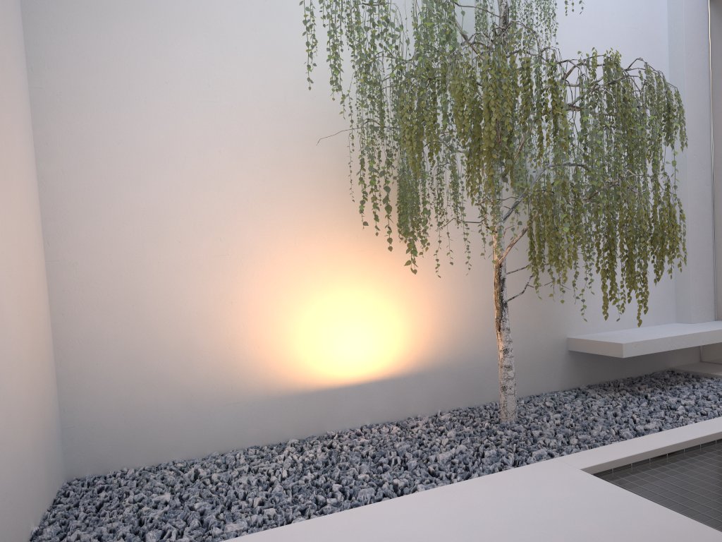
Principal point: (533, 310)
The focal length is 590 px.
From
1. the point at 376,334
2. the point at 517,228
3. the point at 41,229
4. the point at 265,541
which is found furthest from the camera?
the point at 517,228

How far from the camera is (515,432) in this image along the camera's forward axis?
348cm

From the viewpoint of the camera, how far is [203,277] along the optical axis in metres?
3.41

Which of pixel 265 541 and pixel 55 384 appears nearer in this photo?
pixel 265 541

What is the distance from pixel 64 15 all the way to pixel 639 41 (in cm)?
388

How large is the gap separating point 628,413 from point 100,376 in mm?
3023

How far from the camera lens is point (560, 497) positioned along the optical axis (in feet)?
7.83

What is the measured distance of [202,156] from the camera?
11.1 ft

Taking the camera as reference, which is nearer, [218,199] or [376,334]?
[218,199]

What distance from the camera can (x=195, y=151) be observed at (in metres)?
3.37

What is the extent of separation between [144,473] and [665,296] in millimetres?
3957

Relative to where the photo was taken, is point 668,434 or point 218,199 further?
point 218,199

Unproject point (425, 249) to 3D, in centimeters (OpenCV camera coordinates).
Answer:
(-66, -39, 376)

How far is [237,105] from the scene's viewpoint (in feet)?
11.4

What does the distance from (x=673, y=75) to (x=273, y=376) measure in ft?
13.0

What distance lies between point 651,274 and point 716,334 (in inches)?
33.0

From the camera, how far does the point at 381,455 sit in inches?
129

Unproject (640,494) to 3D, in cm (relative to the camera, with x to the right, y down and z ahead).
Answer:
(49, 77, 250)

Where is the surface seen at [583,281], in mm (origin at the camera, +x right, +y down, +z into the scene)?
(441, -240, 4755)

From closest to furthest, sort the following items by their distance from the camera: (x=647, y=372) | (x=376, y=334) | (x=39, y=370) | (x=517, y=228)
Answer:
(x=39, y=370)
(x=376, y=334)
(x=517, y=228)
(x=647, y=372)

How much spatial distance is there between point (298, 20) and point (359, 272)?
1.57 m

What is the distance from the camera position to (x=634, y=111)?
10.4 feet

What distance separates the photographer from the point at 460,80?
2683 mm
